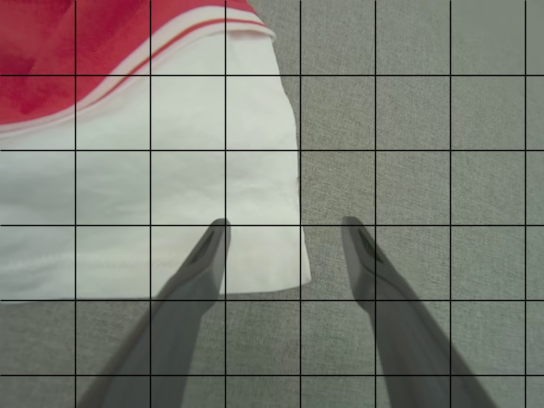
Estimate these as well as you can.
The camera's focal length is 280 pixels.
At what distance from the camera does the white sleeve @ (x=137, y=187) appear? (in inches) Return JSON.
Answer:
{"result_in": 4}
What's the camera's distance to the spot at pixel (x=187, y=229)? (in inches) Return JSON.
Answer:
{"result_in": 4}
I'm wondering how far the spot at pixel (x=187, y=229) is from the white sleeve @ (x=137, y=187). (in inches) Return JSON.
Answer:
{"result_in": 1}
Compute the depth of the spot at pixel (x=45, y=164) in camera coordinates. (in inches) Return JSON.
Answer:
{"result_in": 3}
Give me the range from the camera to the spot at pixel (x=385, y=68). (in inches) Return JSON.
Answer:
{"result_in": 7}
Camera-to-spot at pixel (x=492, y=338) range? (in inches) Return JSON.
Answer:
{"result_in": 6}
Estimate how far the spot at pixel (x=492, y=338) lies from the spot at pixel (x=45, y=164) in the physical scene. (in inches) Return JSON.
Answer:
{"result_in": 9}
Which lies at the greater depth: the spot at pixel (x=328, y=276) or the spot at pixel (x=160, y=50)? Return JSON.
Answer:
{"result": "spot at pixel (x=328, y=276)"}
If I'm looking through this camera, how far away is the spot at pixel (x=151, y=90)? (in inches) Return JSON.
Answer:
{"result_in": 4}
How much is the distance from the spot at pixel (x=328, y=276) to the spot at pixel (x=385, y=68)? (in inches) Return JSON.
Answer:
{"result_in": 5}
